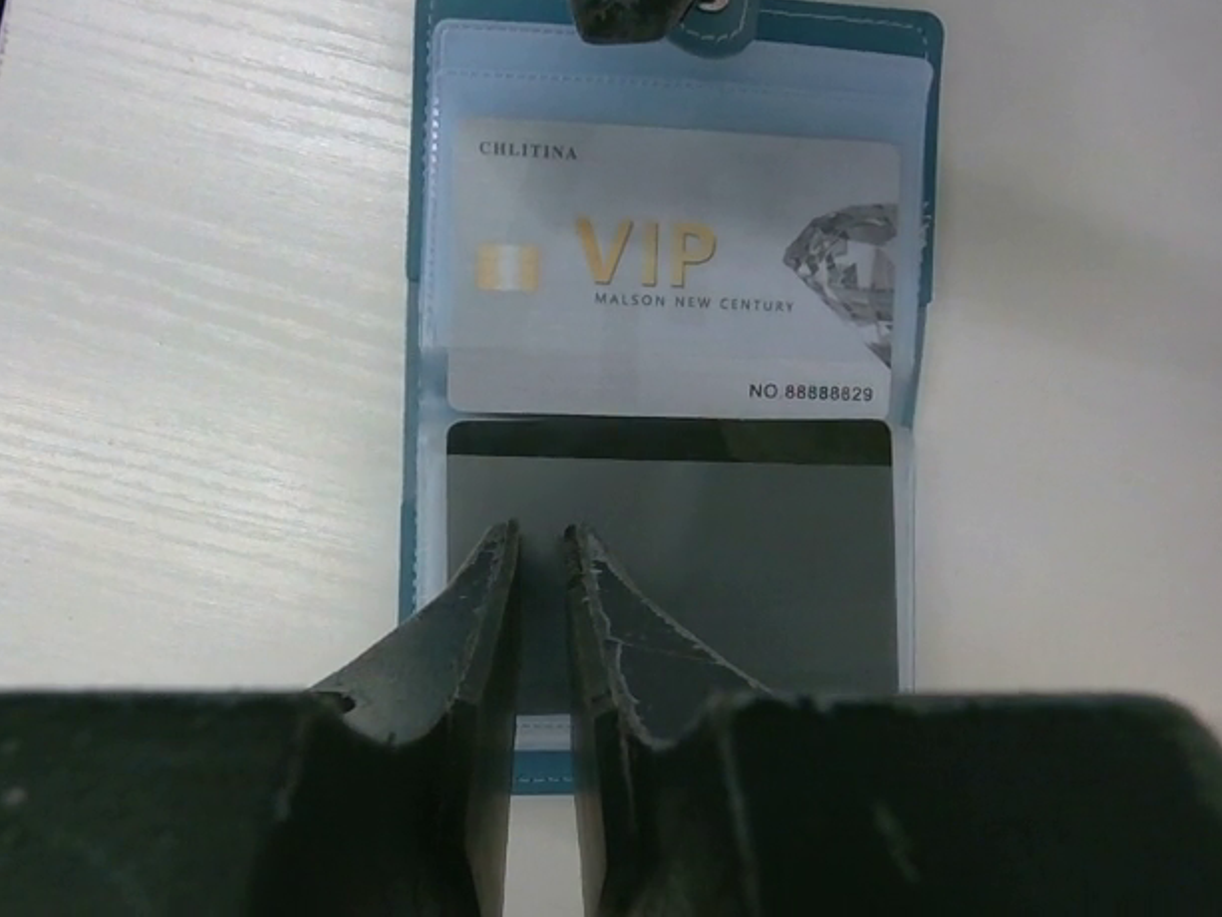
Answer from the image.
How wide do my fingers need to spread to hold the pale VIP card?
approximately 5.3 cm

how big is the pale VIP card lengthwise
approximately 8.8 cm

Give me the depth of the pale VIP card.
approximately 16.2 cm

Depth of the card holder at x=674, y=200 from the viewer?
approximately 16.2 cm

